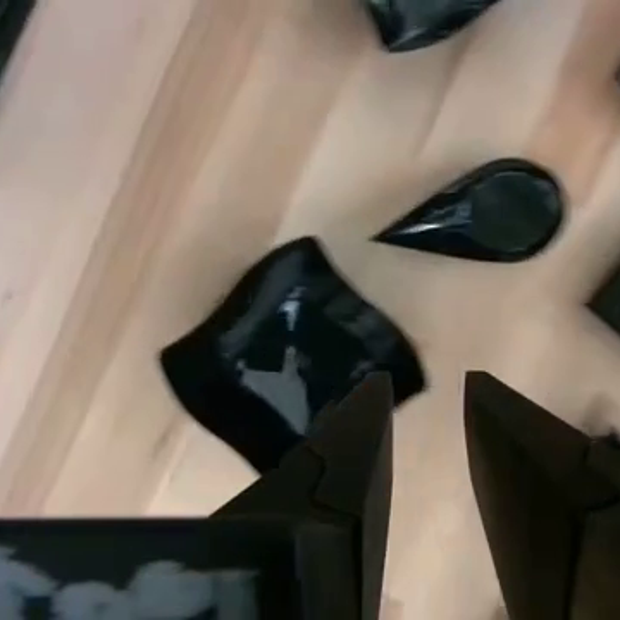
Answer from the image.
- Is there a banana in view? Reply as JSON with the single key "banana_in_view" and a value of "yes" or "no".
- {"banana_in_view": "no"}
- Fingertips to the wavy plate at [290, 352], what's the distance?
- 132 mm.
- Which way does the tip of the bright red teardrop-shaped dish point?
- Left, but the dish is black, not red.
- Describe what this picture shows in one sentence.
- A dark two-fingered gripper is above a pale wooden surface with glossy black dishes on it, including a wavy-edged square one and a teardrop-shaped one.
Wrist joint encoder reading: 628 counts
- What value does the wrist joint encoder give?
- 628 counts
